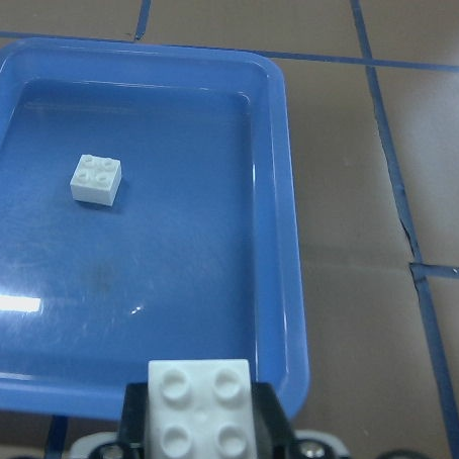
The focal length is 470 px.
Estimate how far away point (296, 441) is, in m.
0.118
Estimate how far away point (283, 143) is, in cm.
37.6
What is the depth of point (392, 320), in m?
0.325
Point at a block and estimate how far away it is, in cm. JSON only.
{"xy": [95, 181], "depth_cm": 36.2}
